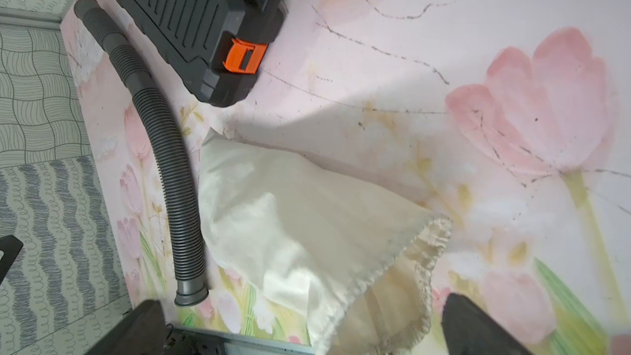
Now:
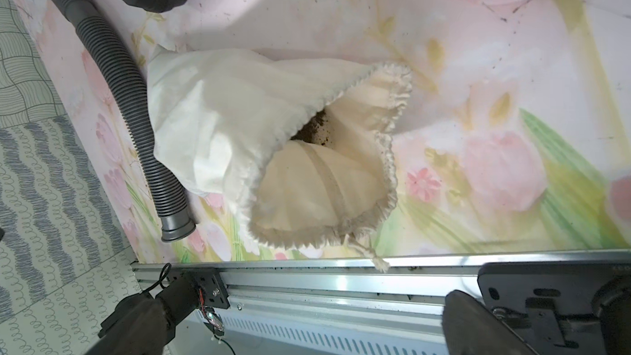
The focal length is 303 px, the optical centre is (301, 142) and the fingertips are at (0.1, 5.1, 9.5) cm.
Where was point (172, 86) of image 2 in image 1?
[229, 179]
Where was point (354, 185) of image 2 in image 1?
[390, 302]
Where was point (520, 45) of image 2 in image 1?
[536, 207]
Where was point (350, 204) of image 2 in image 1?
[388, 322]
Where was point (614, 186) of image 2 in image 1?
[613, 340]
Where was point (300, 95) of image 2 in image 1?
[372, 246]
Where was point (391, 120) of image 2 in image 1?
[432, 258]
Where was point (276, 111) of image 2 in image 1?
[357, 262]
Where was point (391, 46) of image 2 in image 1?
[426, 180]
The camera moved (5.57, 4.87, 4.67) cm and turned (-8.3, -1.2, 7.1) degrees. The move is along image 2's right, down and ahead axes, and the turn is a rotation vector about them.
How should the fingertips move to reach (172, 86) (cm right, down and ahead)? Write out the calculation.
In image 1: (229, 179)
Lens distortion: small
Corrected for the turn = (229, 179) rotated by (8.3, 1.2, -7.1) degrees = (239, 143)
Disparity in x = 239 - 172 = 67 px
Pixels from centre = 239 - 301 = -62 px
Depth = (focal length * move right - pixels from centre * move ahead) / disparity = (303 * 5.57 - (-62) * 4.67) / 67 = (1687.71 - (-289.54)) / 67 = 1977.25 / 67 = 29.5 cm
Right of the camera ~ -12.6 cm
Down from the camera ~ -5.0 cm
Offset = (right, down, depth) - fingertips = (-12.6, -5.0, 29.5) - (0.1, 5.1, 9.5) = (-12.7, -10.1, 20.0) cm
Between the fingers? no
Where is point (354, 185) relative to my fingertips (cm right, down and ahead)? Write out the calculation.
In image 1: (390, 302)
Lens distortion: small, but non-square pixels can throw off triangulation
Depth ~ 23.1 cm
Right of the camera ~ 4.1 cm
Down from the camera ~ 3.1 cm
Offset = (right, down, depth) - fingertips = (4.1, 3.1, 23.1) - (0.1, 5.1, 9.5) = (4.0, -2.0, 13.6) cm
Between the fingers? no
